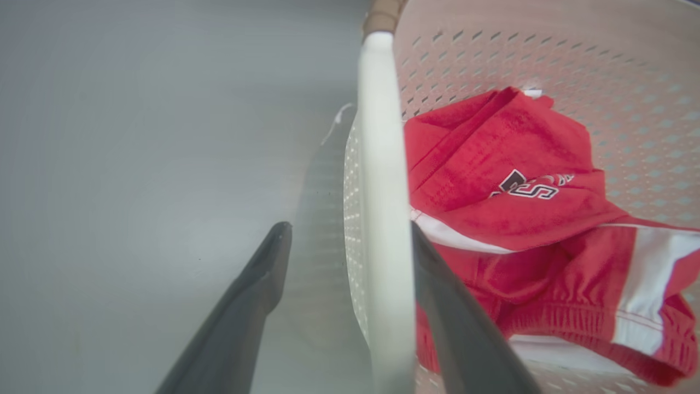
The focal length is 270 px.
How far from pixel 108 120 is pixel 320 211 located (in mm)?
181

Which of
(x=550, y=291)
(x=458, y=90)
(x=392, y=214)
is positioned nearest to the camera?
(x=392, y=214)

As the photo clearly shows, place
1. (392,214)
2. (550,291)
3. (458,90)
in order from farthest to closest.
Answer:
1. (458,90)
2. (550,291)
3. (392,214)

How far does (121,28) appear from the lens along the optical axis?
0.686 feet

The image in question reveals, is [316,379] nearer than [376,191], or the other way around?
[376,191]

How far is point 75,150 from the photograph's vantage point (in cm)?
19.6

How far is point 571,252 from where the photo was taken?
155mm

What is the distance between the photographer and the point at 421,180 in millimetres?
190

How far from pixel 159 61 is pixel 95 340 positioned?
0.221 m

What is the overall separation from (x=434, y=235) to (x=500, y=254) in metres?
0.045

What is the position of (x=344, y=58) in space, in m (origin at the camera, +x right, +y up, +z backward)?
(-0.005, 0.137, -0.241)

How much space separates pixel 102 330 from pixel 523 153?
1.070ft

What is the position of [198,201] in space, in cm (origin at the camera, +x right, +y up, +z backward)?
(-11.9, 0.6, -20.9)

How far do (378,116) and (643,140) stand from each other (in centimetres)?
28.6

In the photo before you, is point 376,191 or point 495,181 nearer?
point 376,191

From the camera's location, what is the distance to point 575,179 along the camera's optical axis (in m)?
0.176

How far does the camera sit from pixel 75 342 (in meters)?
0.185

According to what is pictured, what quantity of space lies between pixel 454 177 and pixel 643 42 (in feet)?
0.457

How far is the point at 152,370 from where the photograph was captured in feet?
0.631

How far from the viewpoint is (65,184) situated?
0.193 m

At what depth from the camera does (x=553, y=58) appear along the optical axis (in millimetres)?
173

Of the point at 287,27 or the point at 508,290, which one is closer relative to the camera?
the point at 508,290

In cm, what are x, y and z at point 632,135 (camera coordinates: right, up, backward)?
(24.2, 6.4, -21.9)
